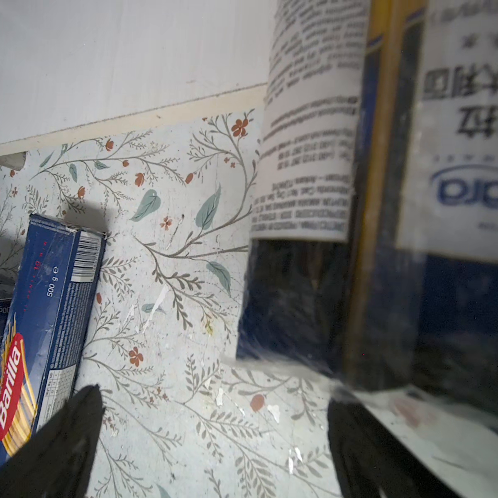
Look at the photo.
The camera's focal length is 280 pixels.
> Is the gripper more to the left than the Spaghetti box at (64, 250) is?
No
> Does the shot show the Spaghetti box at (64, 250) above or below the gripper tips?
Above
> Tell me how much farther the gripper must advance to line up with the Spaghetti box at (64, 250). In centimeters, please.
13.9 cm
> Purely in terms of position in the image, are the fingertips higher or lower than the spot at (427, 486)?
Higher
